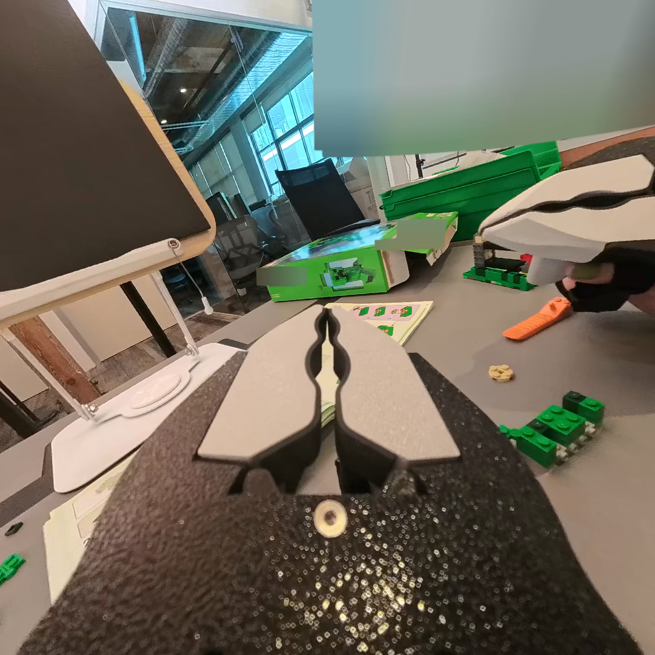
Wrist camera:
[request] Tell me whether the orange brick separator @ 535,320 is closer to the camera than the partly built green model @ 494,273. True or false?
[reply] True
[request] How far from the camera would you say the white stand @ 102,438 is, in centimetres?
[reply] 30.4 centimetres
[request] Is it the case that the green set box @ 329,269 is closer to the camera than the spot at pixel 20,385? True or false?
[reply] True
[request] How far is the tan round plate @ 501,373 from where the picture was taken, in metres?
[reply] 0.212 metres
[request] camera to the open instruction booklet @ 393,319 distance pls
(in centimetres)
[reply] 34.6 centimetres
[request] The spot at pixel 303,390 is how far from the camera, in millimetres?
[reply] 81 millimetres
